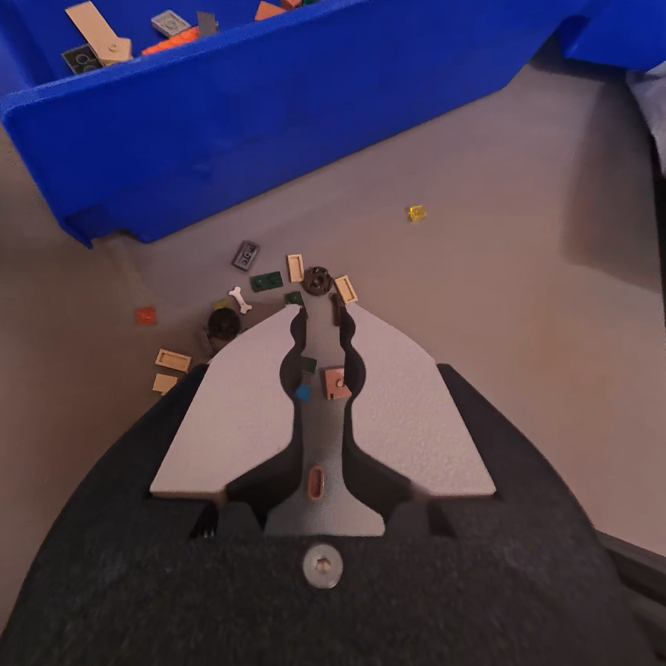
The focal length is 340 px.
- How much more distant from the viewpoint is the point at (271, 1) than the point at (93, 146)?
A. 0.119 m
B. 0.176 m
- A
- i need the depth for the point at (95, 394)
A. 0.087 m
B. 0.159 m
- B
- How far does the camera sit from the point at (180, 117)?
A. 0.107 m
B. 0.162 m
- A
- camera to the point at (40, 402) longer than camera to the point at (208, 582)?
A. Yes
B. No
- A
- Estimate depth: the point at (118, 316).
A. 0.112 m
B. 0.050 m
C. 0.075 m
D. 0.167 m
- D
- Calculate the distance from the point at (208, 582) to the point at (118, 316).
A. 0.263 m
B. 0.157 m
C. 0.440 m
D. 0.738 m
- B
